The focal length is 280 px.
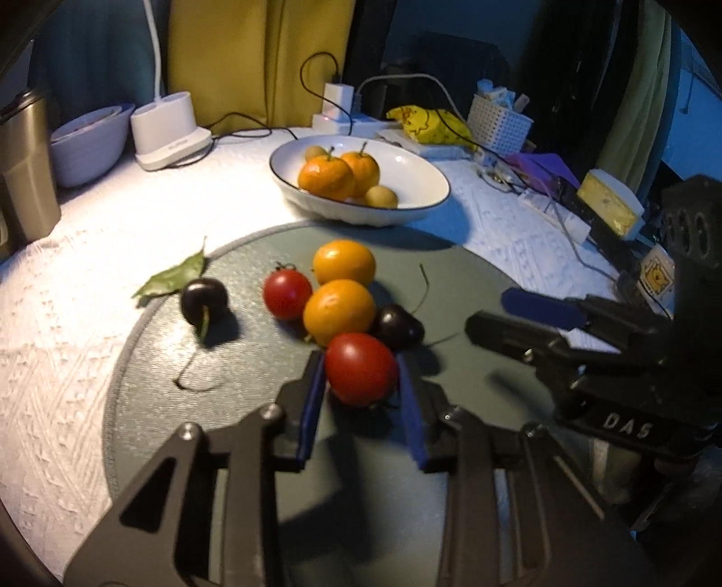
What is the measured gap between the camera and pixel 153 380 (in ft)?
0.355

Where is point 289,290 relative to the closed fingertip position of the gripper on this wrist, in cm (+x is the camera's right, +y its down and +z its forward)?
(-3.5, -3.6, 0.7)

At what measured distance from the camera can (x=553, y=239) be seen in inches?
11.48

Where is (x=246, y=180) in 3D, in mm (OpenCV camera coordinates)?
(-114, -113, 248)

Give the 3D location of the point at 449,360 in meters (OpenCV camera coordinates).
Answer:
(0.053, 0.040, 0.153)

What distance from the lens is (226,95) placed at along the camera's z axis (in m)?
0.292

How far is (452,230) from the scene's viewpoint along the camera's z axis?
9.85 inches

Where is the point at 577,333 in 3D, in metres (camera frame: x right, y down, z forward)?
(0.199, 0.038, 0.191)

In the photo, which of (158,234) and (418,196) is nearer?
(158,234)

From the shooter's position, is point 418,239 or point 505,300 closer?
point 505,300

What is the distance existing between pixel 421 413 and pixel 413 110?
419mm

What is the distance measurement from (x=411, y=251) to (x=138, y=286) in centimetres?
20.4

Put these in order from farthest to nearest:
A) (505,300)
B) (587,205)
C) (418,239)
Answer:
(587,205)
(418,239)
(505,300)

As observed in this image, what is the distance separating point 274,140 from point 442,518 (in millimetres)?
430

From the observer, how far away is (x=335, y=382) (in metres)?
0.109

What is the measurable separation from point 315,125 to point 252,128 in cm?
10.2

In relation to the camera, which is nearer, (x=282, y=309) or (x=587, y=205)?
(x=282, y=309)

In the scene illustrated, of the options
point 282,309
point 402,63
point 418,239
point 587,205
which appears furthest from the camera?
point 402,63

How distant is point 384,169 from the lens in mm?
296

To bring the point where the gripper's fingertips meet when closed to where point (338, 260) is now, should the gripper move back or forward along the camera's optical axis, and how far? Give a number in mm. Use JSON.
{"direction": "forward", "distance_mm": 20}

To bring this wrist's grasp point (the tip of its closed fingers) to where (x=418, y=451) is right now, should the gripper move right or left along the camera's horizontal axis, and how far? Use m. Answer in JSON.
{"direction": "right", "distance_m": 0.018}

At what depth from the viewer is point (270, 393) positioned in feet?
0.401

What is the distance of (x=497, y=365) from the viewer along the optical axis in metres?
0.155

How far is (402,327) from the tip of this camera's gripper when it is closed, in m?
0.029

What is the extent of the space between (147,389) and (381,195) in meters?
0.208

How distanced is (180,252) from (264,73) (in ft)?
1.001

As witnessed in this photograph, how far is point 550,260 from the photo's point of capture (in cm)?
25.7
